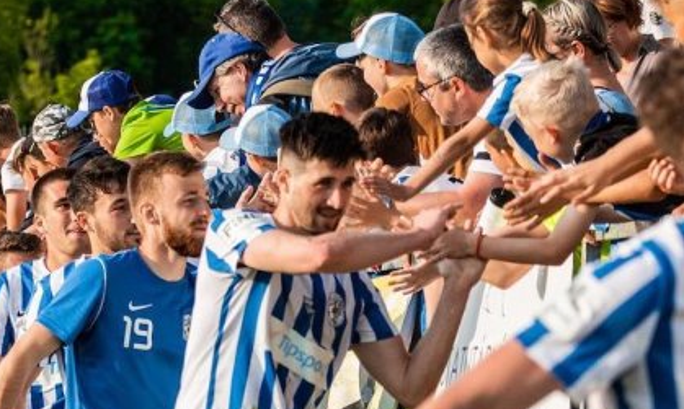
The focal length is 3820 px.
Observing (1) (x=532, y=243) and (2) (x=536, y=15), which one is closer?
(1) (x=532, y=243)

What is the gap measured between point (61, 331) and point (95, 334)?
0.26 m

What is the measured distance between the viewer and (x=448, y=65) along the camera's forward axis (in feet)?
48.4

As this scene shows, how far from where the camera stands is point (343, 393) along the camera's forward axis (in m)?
16.2

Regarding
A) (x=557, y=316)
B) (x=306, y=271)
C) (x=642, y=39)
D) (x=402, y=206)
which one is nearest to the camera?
(x=557, y=316)

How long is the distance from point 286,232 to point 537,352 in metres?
4.39

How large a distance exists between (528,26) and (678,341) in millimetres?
6980

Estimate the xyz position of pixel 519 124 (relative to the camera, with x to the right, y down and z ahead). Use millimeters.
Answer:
(623, -280, 13366)

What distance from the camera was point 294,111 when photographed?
54.7ft

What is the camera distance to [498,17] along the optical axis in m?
14.1

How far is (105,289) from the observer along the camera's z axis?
546 inches

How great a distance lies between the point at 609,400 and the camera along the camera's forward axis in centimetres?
732

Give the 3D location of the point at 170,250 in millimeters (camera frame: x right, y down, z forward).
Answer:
(-629, 168, 14028)

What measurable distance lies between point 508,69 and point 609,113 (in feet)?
3.40

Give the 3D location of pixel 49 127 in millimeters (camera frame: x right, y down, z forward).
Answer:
(-1609, -422, 21055)

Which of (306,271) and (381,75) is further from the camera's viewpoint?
(381,75)

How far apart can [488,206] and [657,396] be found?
5853mm

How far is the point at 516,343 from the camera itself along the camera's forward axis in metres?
7.14

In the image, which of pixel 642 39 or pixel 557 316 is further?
pixel 642 39

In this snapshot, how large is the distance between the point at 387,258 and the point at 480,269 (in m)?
0.65

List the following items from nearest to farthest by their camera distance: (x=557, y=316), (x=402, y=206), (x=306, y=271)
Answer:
(x=557, y=316) → (x=306, y=271) → (x=402, y=206)

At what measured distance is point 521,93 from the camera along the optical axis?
42.1 ft

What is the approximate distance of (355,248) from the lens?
11.0 meters
